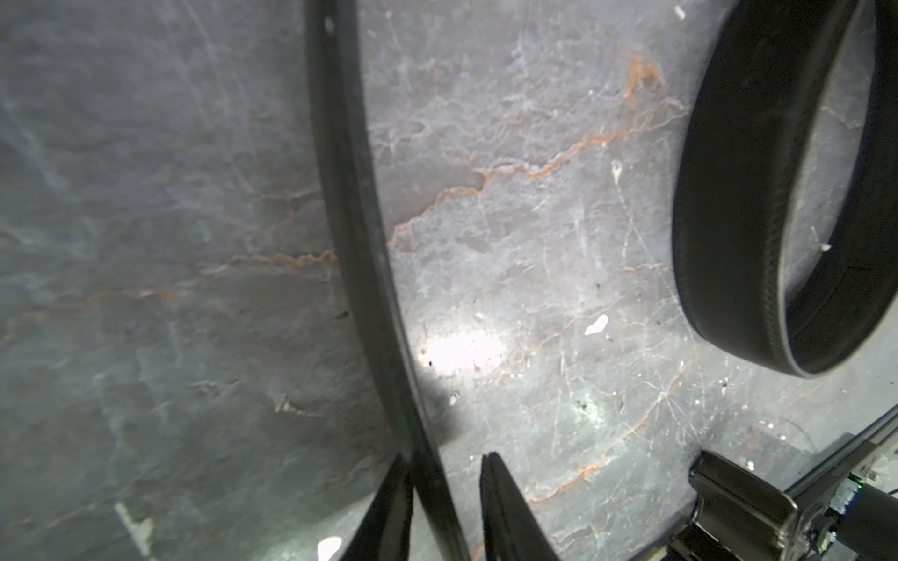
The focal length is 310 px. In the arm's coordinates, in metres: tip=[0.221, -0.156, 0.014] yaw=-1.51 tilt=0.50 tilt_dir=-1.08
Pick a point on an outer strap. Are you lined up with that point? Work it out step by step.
Outer strap: pixel (781, 38)
Where the gripper would land: (435, 441)
Error right in the image ≈ 0.113 m
Error up in the image ≈ 0.117 m
Image right, in the arm's axes = (cos(yaw), sin(yaw)) = (cos(-1.51), sin(-1.51)) = (0.061, -0.998)
Image up, in the arm's axes = (-sin(yaw), cos(yaw)) = (0.998, 0.061)
Move = error right · image right + error up · image up = 0.113 · (0.061, -0.998) + 0.117 · (0.998, 0.061) = (0.124, -0.106) m
New position = tip + move = (0.221, -0.156) + (0.124, -0.106) = (0.345, -0.262) m
Length of the move = √(0.124² + (-0.106)²) = 0.163 m
Lined up (within 0.02 m)? 0.163 ≥ 0.02, so no
